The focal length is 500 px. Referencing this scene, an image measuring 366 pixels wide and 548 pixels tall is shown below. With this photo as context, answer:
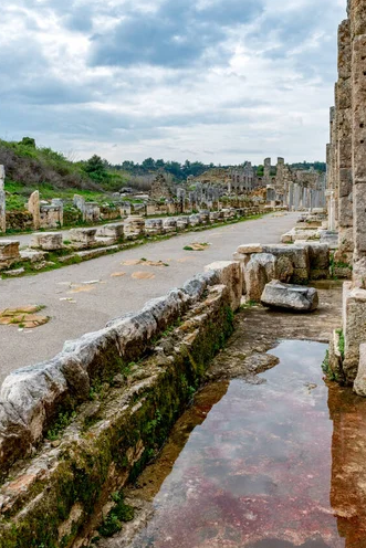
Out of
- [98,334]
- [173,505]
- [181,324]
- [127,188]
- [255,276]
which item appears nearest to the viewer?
[173,505]

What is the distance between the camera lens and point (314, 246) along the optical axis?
1013 cm

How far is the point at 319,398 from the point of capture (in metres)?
4.31

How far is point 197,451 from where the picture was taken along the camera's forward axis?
3.51m

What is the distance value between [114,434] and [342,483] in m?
1.42

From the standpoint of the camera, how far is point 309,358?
5.42m

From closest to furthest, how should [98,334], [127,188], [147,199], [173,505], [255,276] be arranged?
[173,505], [98,334], [255,276], [147,199], [127,188]

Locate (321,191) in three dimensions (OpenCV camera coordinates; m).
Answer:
(13.47, -8.03, 48.19)

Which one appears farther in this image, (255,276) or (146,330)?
(255,276)

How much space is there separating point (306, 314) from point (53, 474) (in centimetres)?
544

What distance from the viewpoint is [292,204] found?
48.5m

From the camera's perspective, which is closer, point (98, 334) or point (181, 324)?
point (98, 334)

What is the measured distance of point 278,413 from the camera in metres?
4.03

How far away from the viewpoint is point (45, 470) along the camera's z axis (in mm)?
2494

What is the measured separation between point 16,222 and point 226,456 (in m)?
17.4

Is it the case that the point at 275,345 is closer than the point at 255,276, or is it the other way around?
the point at 275,345

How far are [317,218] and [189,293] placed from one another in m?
18.4

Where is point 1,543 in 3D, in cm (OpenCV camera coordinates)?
(-73, 108, 204)

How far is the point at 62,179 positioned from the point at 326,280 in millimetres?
33798

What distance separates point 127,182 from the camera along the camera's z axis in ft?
171

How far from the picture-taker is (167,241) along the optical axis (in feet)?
59.9

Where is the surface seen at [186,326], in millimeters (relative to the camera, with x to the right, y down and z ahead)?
(35, 540, 5145)

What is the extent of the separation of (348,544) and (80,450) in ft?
4.81
